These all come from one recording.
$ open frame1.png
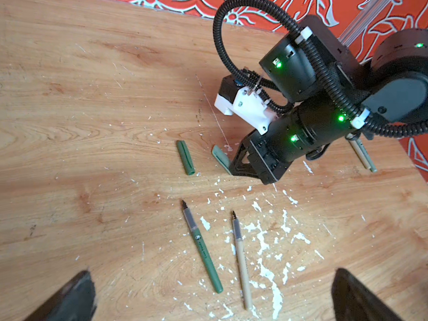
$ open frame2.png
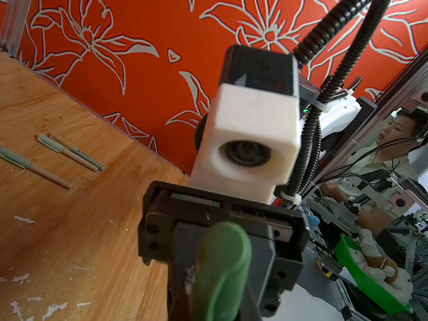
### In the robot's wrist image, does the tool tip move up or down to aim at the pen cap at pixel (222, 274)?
up

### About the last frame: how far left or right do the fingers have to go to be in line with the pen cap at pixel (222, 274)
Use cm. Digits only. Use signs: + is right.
0.4

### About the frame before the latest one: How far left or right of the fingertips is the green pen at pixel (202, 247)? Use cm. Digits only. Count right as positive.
-0.6

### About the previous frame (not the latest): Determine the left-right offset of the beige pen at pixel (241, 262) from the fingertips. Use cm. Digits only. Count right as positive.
4.8

